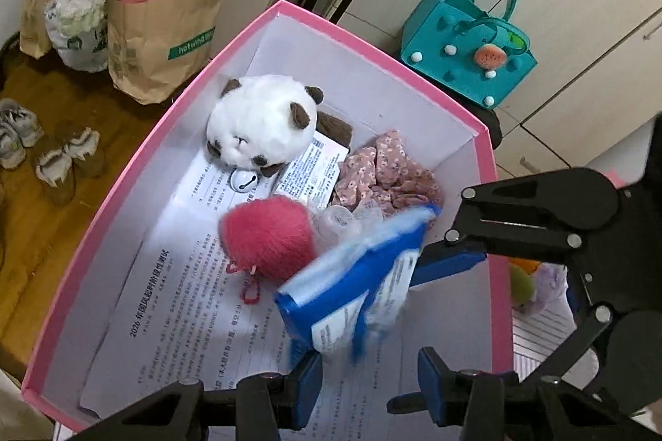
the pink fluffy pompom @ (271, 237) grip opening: 56 mm
